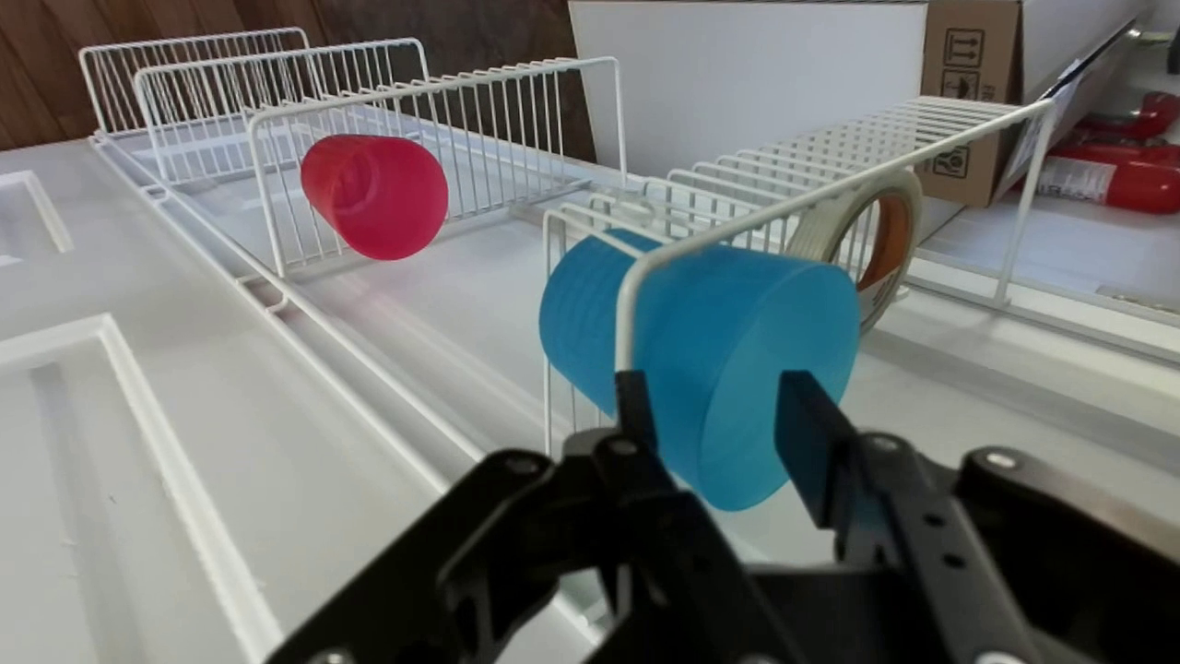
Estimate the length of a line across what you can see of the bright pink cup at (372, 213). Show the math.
Real size ~ 7.8 cm
Endpoints: (371, 257), (376, 136)
Size in the image = sqrt((376 - 371)**2 + (257 - 136)**2) = 121 px
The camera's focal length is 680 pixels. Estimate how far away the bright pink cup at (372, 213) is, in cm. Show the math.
Distance = focal length * real size / size in the image = 680 * 7.8 / 121 = 43.8 cm
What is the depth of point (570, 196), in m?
0.61
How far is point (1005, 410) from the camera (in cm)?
32.6
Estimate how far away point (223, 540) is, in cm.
27.1
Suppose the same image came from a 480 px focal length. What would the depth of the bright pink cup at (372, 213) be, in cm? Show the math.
Distance = focal length * real size / size in the image = 480 * 7.8 / 121 = 30.9 cm
